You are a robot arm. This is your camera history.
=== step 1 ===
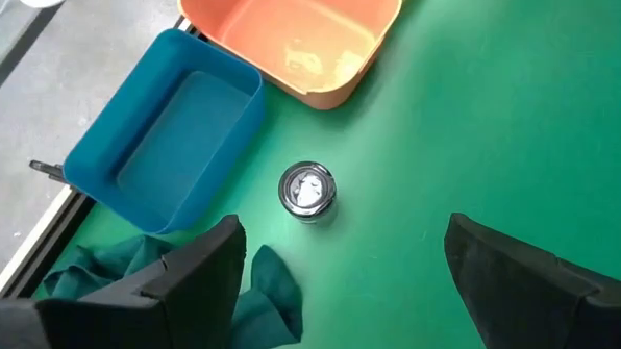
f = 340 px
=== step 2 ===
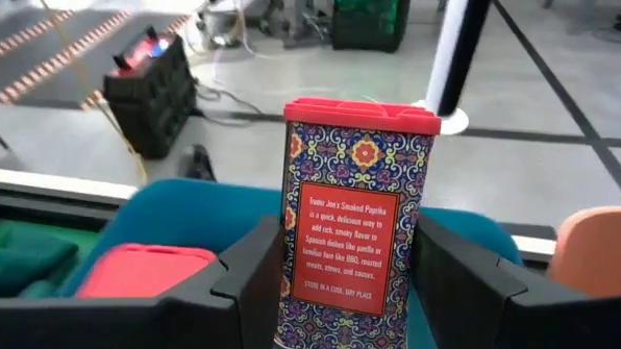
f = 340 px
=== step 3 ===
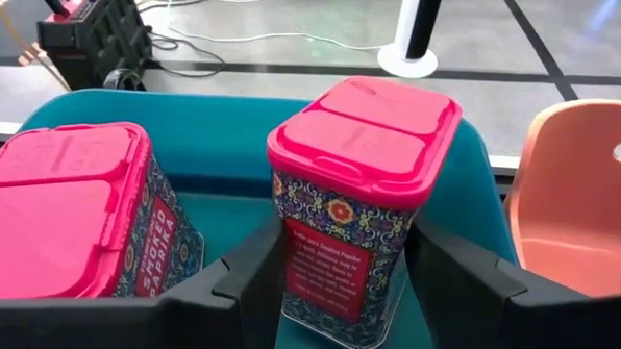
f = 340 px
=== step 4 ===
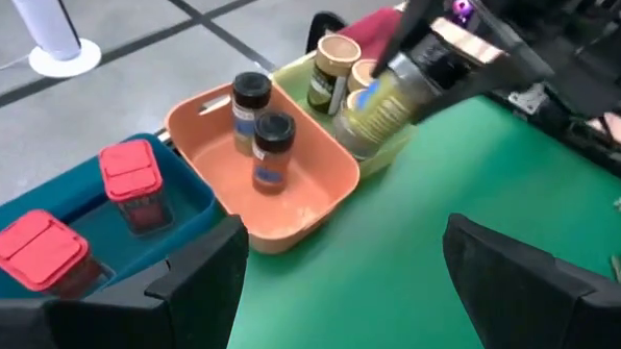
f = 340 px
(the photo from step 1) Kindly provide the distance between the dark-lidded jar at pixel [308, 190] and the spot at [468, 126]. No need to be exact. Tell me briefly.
Roughly 0.22 m in a straight line.
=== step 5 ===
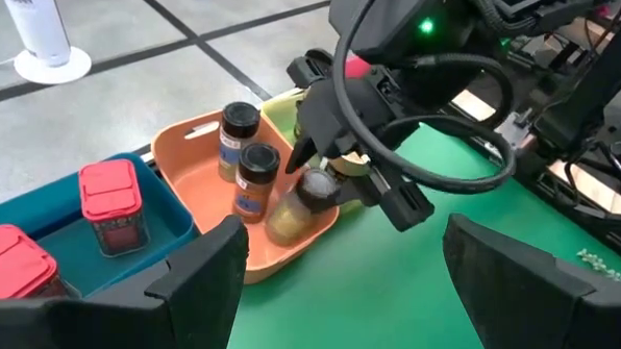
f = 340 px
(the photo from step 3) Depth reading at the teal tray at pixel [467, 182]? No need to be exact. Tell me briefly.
Somewhere near 0.13 m.
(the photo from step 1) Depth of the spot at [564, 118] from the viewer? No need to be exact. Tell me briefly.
I'd estimate 0.36 m.
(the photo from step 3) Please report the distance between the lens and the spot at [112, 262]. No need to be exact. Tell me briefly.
I'd say 0.09 m.
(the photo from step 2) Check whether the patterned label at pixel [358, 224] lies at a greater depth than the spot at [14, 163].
nope
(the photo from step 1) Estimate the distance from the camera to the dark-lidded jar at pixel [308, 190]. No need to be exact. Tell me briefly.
Roughly 0.26 m from the viewpoint.
